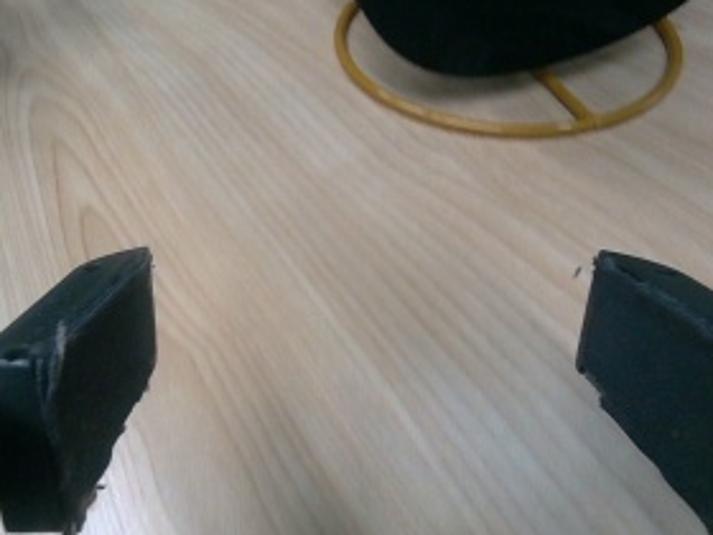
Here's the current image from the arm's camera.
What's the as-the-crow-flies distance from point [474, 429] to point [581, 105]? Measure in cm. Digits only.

15.1

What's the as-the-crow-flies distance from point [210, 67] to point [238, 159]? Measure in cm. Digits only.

7.2

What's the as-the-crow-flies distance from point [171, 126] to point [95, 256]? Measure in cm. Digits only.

7.4

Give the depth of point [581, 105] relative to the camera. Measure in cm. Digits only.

23.4

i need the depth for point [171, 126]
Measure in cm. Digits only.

23.4

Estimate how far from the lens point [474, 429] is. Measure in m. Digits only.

0.151

